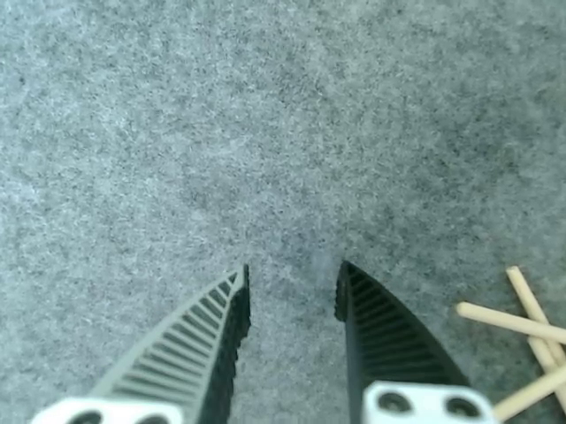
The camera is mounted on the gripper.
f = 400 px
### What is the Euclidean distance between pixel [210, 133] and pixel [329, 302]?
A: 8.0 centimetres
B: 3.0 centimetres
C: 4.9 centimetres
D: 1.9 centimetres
A

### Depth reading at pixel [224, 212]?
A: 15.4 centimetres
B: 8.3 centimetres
A

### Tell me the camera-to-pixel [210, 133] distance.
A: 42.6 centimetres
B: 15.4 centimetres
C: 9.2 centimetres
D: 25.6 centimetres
B

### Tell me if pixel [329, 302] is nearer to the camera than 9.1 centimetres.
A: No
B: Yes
A

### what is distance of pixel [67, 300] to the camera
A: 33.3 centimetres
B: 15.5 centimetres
B

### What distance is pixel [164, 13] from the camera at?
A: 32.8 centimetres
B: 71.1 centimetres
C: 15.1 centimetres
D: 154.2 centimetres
C

